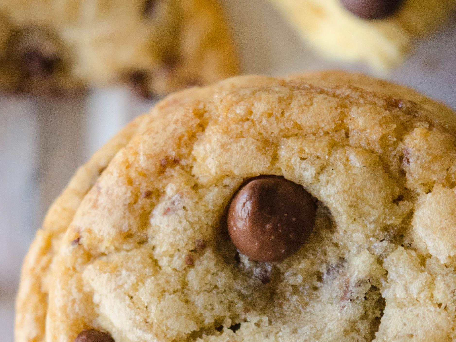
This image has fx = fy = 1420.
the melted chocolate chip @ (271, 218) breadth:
1.2 cm
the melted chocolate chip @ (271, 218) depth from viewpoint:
18.6 cm
